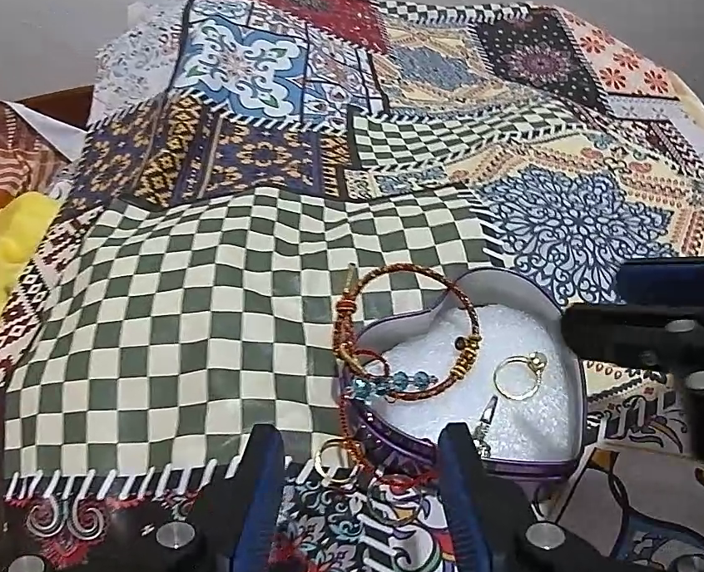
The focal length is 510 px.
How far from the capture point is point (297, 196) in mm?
322

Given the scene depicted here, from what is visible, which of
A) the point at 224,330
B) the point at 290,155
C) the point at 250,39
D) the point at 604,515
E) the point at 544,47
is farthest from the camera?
the point at 544,47

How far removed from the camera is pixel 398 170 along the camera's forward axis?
0.378 m

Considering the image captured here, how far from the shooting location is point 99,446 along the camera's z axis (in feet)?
0.643

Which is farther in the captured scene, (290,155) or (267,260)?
(290,155)

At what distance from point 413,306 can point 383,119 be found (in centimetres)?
27.5

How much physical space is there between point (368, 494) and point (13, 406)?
0.176 meters

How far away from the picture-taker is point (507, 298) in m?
0.223

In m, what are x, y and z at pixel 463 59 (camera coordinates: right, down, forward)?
(0.149, -0.307, 0.631)

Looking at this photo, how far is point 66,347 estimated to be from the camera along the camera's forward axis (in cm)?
22.2

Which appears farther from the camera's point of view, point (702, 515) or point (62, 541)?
point (62, 541)

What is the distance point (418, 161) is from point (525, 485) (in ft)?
0.891

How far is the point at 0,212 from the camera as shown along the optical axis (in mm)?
414

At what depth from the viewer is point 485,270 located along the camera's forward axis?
22.7 centimetres

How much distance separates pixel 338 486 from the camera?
0.621ft

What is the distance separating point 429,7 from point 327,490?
73.2cm

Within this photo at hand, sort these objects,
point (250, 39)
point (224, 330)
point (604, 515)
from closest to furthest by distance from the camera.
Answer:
point (604, 515) < point (224, 330) < point (250, 39)

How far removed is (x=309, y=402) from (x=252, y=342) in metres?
0.037

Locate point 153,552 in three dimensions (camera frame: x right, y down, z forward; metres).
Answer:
(-0.032, 0.042, 0.069)

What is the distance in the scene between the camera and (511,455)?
172mm

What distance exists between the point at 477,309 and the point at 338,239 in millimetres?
90

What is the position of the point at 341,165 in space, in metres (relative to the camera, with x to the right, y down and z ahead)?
(-0.008, -0.092, 0.384)

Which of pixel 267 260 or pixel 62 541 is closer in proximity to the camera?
pixel 62 541
